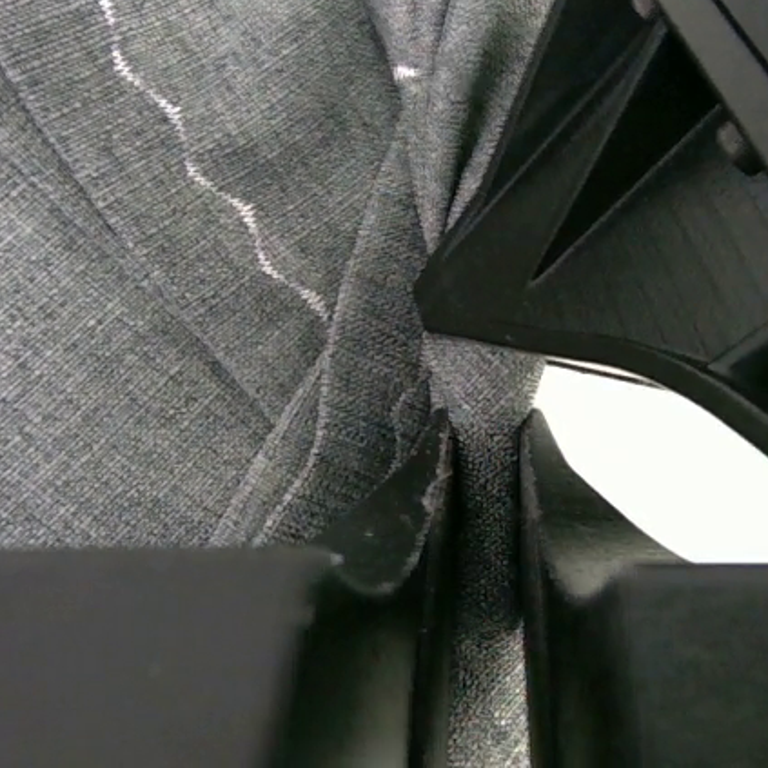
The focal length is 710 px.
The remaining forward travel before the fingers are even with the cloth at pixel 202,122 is 5 centimeters.
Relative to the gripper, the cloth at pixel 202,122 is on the left.
